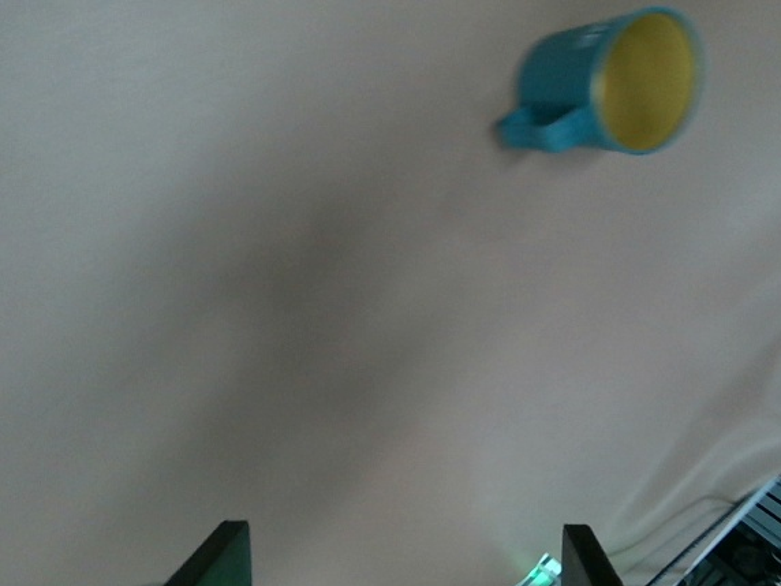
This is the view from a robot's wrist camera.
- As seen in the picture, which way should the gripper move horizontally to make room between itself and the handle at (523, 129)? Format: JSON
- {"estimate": "left"}
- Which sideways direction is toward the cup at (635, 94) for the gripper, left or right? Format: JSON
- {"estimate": "right"}
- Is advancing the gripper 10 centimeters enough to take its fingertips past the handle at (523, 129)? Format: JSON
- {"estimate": false}
